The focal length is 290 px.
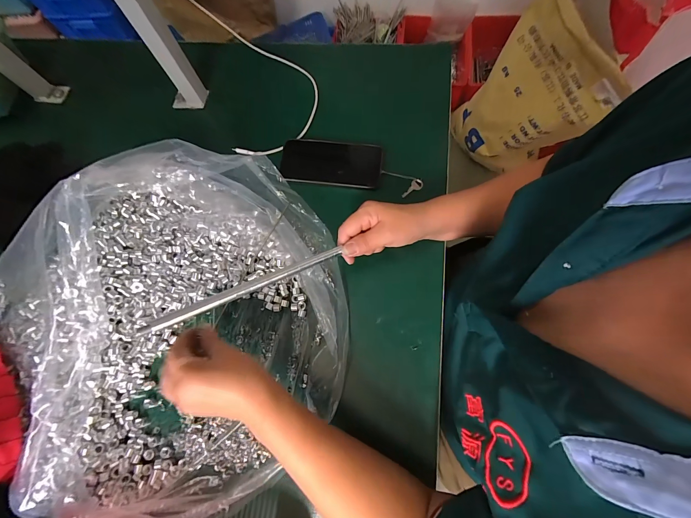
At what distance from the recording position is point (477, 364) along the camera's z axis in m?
0.239

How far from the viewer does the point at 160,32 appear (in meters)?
0.401

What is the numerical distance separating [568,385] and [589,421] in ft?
0.061

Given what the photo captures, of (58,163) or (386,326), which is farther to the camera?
(58,163)

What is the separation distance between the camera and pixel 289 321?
15.93 inches

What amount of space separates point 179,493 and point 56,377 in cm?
21.4

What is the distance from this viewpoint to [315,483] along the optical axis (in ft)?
0.892

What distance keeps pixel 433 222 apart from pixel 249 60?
0.465 meters

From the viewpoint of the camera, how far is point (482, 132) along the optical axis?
1.069 m

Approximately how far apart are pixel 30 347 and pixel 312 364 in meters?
0.362

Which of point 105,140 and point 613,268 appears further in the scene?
point 105,140

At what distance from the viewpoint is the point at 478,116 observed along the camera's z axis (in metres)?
1.064

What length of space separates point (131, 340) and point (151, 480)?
6.77 inches

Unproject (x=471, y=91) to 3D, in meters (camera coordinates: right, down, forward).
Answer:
(0.531, -0.705, 1.237)

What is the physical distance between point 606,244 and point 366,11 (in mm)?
1594

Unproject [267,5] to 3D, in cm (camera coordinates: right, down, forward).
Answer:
(-31.4, -102.8, 118.6)

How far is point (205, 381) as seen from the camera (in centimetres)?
28.5

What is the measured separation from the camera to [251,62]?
54.2 centimetres

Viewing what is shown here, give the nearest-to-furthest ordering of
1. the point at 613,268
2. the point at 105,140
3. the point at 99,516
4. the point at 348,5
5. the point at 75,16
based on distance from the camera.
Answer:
the point at 613,268
the point at 99,516
the point at 105,140
the point at 75,16
the point at 348,5

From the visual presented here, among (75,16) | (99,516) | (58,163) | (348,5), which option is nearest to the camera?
(99,516)

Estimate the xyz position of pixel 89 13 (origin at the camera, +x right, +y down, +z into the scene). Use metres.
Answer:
(-0.894, -0.857, 1.023)

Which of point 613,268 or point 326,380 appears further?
point 326,380

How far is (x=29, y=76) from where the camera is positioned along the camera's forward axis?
517mm
